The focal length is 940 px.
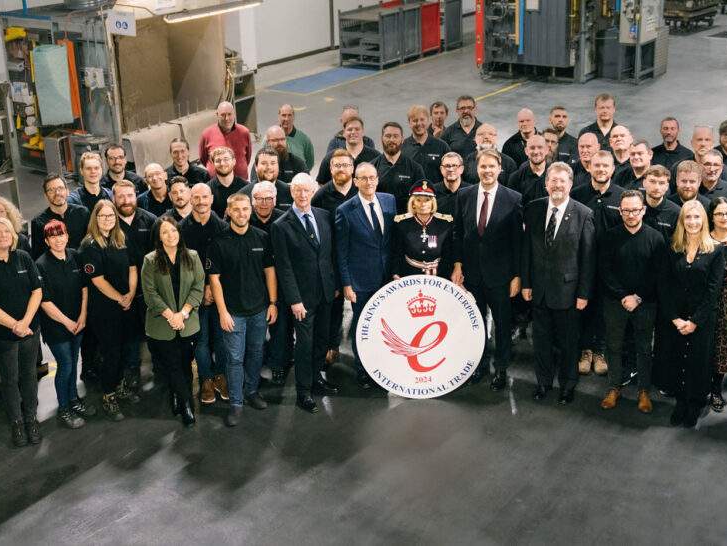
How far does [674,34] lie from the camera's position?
26310 millimetres

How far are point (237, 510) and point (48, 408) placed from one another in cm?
230

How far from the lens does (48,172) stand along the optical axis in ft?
47.2

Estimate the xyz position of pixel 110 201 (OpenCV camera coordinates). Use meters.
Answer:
(-2.01, -0.57, 7.47)

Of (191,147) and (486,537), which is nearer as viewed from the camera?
(486,537)

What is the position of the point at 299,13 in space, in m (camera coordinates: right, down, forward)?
(-1.58, -6.44, 23.35)

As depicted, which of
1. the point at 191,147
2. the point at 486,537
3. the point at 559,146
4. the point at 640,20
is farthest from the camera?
the point at 640,20

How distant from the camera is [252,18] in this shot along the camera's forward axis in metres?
19.3

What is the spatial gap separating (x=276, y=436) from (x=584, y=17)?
15499 millimetres

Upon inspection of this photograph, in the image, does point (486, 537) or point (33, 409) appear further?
point (33, 409)

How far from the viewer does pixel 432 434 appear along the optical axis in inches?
289

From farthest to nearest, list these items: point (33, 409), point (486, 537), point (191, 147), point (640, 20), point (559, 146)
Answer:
point (640, 20) → point (191, 147) → point (559, 146) → point (33, 409) → point (486, 537)

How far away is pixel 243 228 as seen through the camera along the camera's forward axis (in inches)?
286

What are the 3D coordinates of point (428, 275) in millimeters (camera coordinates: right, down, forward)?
(522, 24, 7557)

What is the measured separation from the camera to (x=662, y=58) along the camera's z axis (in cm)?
2108

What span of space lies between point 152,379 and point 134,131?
6158 millimetres

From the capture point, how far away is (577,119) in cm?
1747

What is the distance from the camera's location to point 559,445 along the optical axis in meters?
7.15

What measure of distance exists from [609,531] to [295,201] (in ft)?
11.0

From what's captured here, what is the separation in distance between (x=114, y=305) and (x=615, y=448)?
404 centimetres

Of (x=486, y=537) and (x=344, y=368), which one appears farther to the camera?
(x=344, y=368)

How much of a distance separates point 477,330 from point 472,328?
48mm

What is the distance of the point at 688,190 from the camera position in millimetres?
7436
